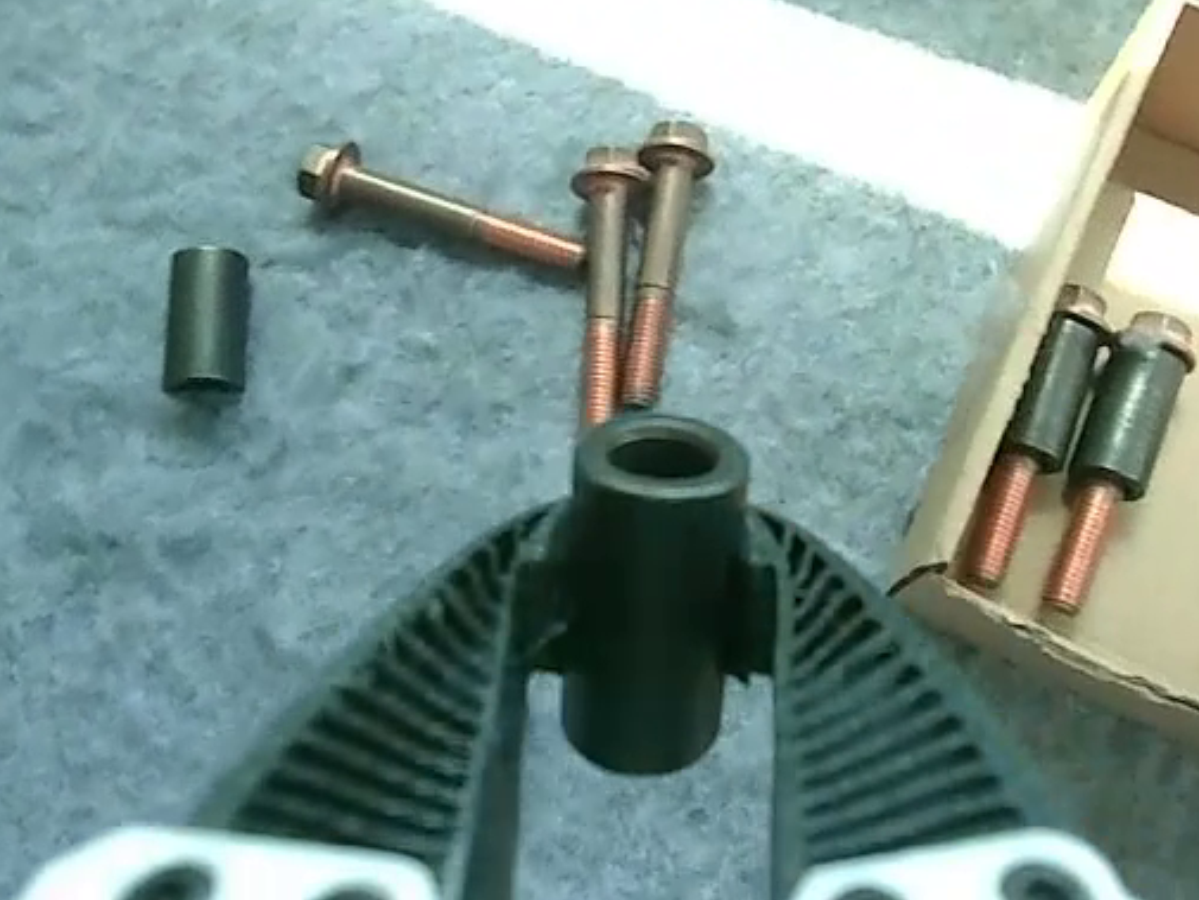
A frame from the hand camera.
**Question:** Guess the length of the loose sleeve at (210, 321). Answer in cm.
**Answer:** Roughly 3.5 centimeters

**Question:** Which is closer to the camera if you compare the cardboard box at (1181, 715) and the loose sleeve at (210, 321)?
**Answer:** The cardboard box

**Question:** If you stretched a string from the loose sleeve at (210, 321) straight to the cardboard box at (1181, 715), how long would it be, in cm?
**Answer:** Roughly 22.2 centimeters

